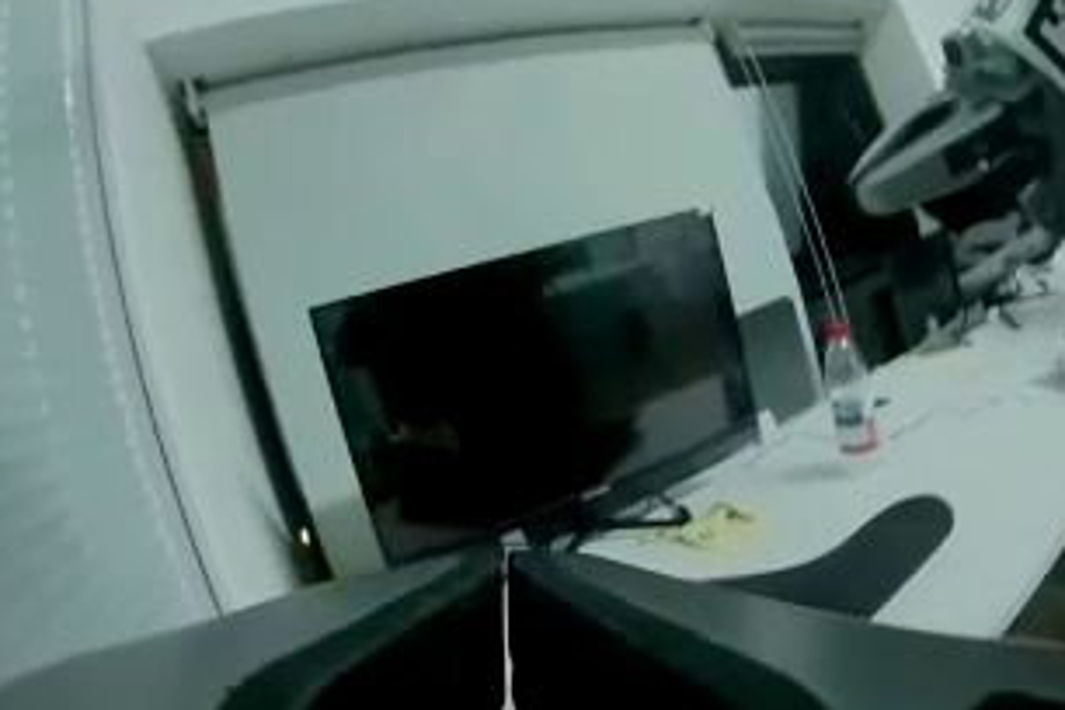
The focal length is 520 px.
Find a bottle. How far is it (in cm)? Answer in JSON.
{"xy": [843, 367], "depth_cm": 70.6}
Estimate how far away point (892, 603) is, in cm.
41.3
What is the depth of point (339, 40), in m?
0.966
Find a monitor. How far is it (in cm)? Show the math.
Pixel: (572, 381)
Edges: (509, 260), (576, 519)
Apparent size = sqrt((576 - 509)**2 + (519 - 260)**2) = 268 px
Real size ~ 38.8 cm
Distance = focal length * real size / apparent size = 520 * 38.8 / 268 = 75.3 cm
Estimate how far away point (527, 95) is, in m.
1.125
